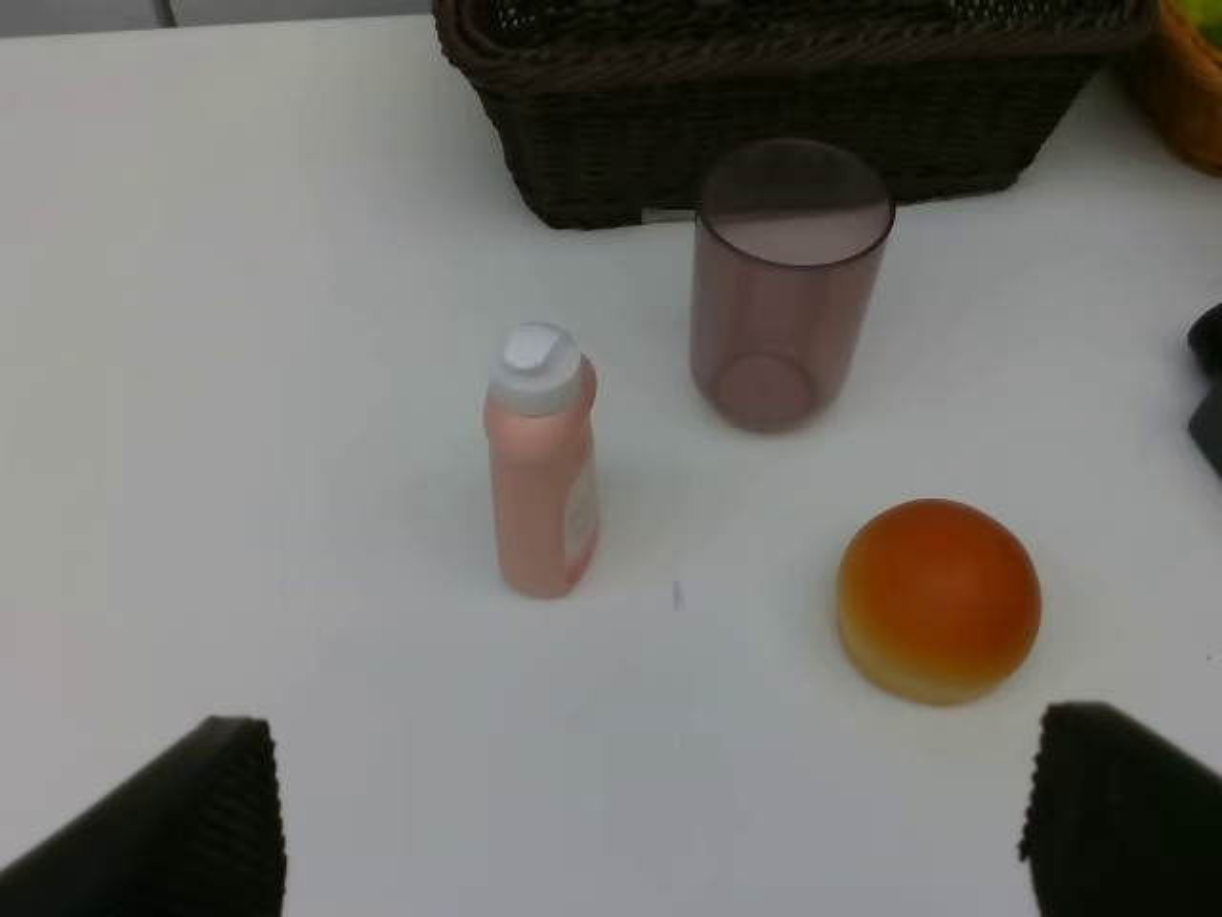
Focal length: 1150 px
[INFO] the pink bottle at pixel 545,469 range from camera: 13.9 inches
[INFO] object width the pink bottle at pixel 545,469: 1.4 inches
